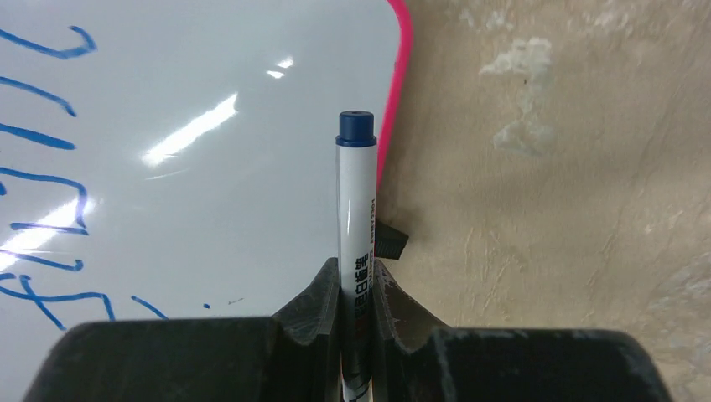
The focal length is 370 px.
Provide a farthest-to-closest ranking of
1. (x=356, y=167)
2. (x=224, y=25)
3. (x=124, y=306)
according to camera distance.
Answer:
(x=124, y=306) > (x=224, y=25) > (x=356, y=167)

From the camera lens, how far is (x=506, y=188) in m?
0.195

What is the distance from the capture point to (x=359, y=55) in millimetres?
168

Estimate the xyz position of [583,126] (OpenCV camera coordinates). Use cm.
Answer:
(10.6, -3.8, 17.2)

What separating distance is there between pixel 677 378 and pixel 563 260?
0.081m

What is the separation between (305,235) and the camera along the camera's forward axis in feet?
0.673

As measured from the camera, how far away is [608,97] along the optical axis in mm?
165

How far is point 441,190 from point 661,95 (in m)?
0.108

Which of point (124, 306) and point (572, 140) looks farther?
point (124, 306)

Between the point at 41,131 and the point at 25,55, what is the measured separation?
3.3cm

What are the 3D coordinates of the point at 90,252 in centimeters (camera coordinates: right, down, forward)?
(-14.5, 2.5, 19.3)

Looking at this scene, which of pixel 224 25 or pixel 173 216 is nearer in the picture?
pixel 224 25

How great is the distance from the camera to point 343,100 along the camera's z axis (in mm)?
176

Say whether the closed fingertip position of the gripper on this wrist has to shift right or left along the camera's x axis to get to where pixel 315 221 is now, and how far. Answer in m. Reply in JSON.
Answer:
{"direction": "left", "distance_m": 0.024}

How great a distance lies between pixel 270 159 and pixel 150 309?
0.390ft

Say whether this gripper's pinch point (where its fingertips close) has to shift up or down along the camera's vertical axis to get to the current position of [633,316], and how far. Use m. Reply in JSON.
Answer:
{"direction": "down", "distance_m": 0.030}

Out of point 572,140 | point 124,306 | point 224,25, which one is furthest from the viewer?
point 124,306

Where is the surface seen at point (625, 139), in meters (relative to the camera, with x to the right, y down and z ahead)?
(0.122, -0.031, 0.166)

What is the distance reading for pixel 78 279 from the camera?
0.651 feet

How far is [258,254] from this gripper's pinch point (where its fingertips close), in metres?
0.080

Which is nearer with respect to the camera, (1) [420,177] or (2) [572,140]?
(2) [572,140]

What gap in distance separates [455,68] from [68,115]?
0.188m

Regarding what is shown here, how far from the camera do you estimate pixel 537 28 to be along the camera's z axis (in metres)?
0.170

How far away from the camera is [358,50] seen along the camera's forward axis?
167 millimetres

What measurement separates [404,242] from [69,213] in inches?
6.96

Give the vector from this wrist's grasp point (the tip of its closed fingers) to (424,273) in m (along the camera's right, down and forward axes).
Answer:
(0.041, 0.016, 0.082)

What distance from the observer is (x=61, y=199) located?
179mm
